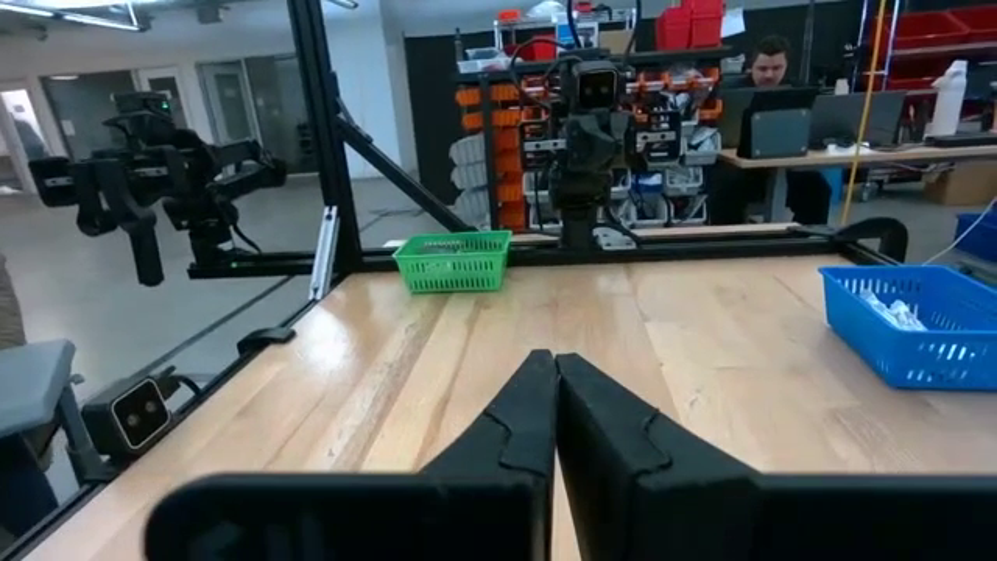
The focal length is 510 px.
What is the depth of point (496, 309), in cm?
62.5
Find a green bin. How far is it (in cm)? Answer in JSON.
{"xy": [447, 262], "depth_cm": 67.0}
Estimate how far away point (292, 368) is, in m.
0.52
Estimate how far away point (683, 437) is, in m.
0.07
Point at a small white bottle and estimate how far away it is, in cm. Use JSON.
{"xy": [951, 84], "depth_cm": 206.4}
